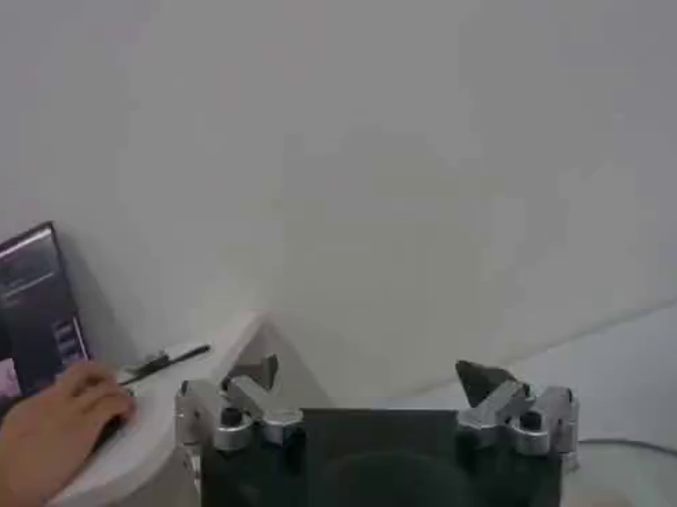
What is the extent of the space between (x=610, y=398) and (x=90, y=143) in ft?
2.42

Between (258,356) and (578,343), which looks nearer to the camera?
(578,343)

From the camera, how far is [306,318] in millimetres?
673

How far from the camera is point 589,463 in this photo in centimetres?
42.3

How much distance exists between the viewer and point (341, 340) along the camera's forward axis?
0.68 m

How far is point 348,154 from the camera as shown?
60.6 centimetres

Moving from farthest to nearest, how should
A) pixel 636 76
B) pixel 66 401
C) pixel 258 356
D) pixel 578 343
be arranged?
pixel 258 356 > pixel 578 343 > pixel 636 76 > pixel 66 401

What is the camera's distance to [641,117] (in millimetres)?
549

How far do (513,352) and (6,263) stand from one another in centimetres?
75.6

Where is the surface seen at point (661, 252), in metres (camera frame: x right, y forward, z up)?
(0.424, 0.586, 0.001)

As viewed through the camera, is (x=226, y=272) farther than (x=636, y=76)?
Yes

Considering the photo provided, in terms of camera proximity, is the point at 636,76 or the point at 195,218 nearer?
the point at 636,76

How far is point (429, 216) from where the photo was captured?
2.013ft

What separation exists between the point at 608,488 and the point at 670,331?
0.26 m

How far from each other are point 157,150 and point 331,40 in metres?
0.28

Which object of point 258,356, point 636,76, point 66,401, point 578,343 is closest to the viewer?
point 66,401

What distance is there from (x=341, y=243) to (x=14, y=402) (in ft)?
1.74

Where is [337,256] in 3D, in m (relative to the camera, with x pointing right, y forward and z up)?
(-0.001, 0.643, -0.005)

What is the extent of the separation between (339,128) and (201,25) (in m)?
0.22

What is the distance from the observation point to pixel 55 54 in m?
0.62

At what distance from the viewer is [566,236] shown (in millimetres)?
596

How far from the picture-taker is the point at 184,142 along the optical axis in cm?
62.9

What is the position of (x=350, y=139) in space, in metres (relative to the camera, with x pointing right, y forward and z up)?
(0.017, 0.601, 0.150)
